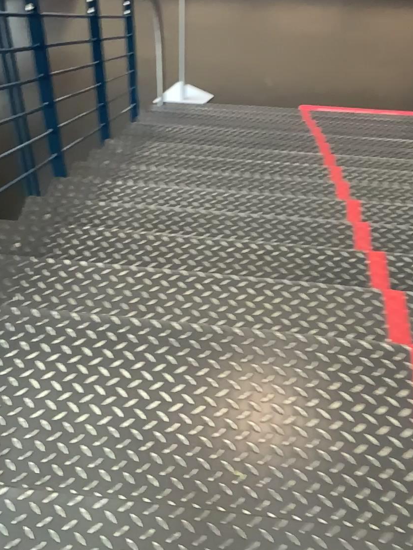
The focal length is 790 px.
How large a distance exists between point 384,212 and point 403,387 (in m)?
1.34

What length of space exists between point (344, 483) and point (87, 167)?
2.26 m

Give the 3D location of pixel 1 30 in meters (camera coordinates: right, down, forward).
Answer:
(-0.66, -0.78, 2.46)

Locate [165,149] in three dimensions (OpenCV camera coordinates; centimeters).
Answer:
(-20, -62, 387)

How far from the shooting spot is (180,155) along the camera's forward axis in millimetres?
3698

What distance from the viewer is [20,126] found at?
9.24 feet

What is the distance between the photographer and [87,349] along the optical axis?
1706 millimetres

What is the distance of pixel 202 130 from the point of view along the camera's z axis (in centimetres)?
446

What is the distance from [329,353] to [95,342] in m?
0.50

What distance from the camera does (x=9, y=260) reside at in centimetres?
220

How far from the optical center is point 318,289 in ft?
6.73

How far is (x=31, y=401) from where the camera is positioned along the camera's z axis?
157 cm

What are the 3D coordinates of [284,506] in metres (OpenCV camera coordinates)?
(0.14, 0.40, 1.44)

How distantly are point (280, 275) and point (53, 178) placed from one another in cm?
135

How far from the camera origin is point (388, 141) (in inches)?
181

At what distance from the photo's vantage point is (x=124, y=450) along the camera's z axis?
1.51 metres
